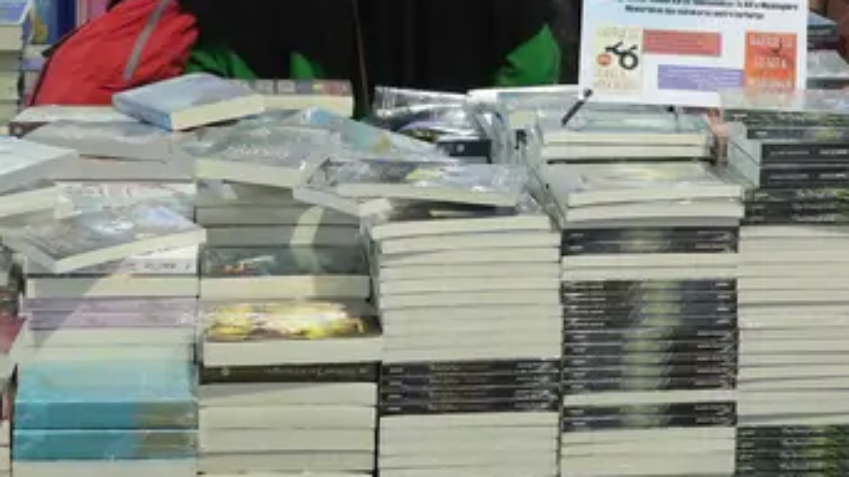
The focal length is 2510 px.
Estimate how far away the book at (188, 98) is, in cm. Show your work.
Opposite edges: (118, 111), (251, 84)
Physical size ≈ 20.5 cm
Size in the image = sqrt((251 - 118)^2 + (111 - 84)^2) = 136 px
Depth = focal length * physical size / size in the image = 2510 * 20.5 / 136 = 378.3 cm
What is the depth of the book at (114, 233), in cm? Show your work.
Opposite edges: (17, 256), (191, 218)
Physical size ≈ 22.6 cm
Size in the image = sqrt((191 - 17)^2 + (256 - 218)^2) = 178 px
Depth = focal length * physical size / size in the image = 2510 * 22.6 / 178 = 318.7 cm
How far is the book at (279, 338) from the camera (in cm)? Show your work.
Opposite edges: (198, 338), (382, 333)
Physical size ≈ 22.0 cm
Size in the image = sqrt((382 - 198)^2 + (338 - 333)^2) = 184 px
Depth = focal length * physical size / size in the image = 2510 * 22.0 / 184 = 300.1 cm
